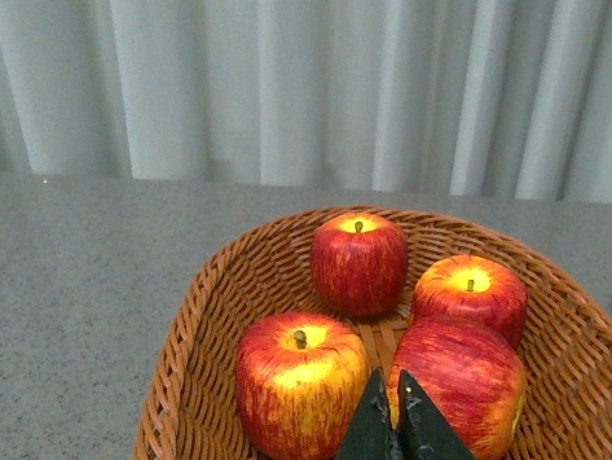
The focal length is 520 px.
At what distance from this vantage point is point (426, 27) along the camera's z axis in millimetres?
585

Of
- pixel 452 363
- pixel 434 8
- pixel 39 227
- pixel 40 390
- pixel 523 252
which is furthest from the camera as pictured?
pixel 434 8

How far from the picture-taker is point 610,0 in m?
0.567

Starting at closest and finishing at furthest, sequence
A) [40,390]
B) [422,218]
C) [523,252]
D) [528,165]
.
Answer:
[40,390] → [523,252] → [422,218] → [528,165]

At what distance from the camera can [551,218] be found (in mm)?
584

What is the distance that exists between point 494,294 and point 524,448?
85mm

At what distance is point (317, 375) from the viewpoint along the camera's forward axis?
8.92 inches

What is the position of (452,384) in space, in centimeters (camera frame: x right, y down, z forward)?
(6.6, 6.9, 22.4)

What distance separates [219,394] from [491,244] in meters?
0.222

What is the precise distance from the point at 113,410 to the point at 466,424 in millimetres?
205

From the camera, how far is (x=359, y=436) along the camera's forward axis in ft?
0.242

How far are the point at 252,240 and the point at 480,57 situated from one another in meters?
0.369

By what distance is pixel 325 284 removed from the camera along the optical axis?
0.346m

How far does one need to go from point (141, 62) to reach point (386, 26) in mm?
278

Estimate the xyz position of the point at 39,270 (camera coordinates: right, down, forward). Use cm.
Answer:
(-23.2, 3.6, 45.9)

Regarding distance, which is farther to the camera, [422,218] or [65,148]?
[65,148]

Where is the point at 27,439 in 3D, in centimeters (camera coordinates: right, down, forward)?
(-15.4, 11.6, 28.4)

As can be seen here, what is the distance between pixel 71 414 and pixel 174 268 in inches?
6.98

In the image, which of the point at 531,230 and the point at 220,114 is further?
the point at 220,114

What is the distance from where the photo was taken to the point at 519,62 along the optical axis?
23.90 inches

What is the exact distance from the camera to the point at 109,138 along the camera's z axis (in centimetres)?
70.7

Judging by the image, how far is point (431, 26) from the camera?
588 mm

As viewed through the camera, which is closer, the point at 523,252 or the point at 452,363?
the point at 452,363
